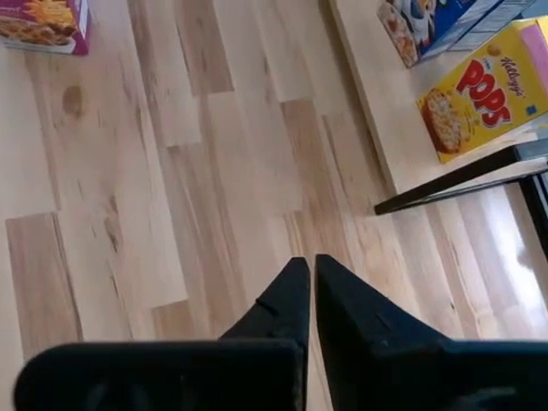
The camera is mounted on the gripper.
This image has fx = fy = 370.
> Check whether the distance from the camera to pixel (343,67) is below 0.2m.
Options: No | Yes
No
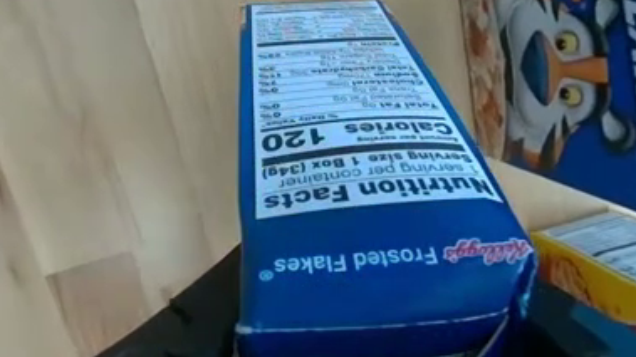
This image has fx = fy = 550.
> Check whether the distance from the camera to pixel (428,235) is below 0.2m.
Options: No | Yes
Yes
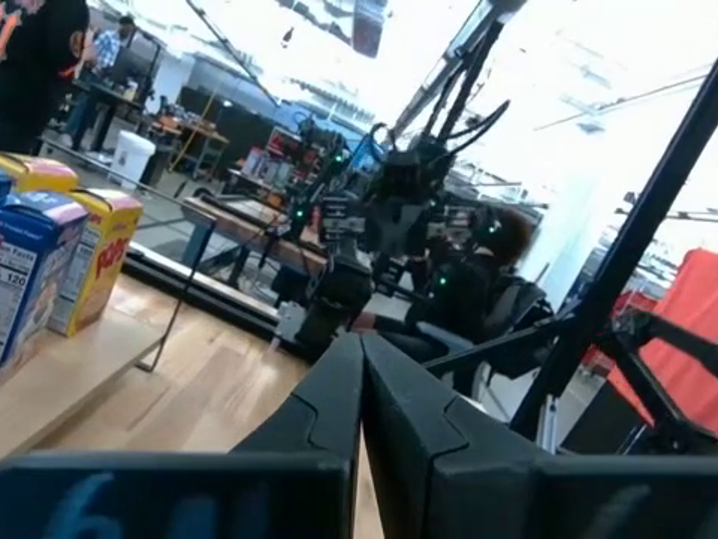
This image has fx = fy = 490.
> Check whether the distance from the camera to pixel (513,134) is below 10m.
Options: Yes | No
Yes
